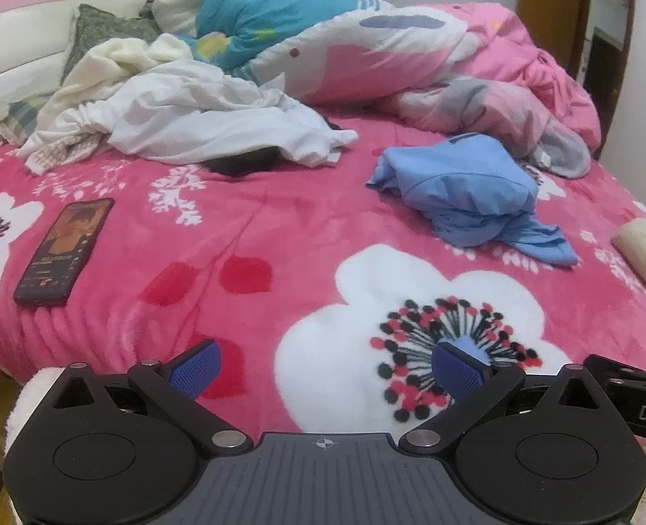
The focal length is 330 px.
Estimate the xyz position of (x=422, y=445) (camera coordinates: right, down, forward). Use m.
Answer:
(0.020, 0.038, 0.058)

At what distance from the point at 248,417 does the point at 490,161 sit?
1.140 feet

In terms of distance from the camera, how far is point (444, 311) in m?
0.245

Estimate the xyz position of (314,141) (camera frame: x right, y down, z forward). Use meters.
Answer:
(-0.012, -0.170, 0.441)

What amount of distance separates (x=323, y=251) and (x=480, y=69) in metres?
0.728

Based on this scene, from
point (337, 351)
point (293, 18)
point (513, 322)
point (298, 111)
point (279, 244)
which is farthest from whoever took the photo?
point (293, 18)

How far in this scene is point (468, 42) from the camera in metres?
0.616

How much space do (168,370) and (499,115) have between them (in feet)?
2.207

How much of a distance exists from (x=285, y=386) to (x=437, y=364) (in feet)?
0.318

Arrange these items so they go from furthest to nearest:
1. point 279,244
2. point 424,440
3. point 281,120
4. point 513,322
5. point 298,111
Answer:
point 298,111, point 281,120, point 279,244, point 513,322, point 424,440

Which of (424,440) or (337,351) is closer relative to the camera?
(424,440)

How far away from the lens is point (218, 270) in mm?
258

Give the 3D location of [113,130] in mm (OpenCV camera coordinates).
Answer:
(-358, -225, 444)

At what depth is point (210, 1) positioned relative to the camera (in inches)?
23.26

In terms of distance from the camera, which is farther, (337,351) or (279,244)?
(279,244)

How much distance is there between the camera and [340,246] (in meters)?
0.300

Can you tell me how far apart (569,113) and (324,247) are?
1.123 metres

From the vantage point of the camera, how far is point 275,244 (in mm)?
293

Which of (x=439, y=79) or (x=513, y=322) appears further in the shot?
(x=439, y=79)

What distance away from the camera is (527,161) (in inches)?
23.75

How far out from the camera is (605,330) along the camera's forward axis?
0.231 m

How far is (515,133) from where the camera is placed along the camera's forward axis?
551 mm

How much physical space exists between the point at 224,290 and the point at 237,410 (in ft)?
0.315
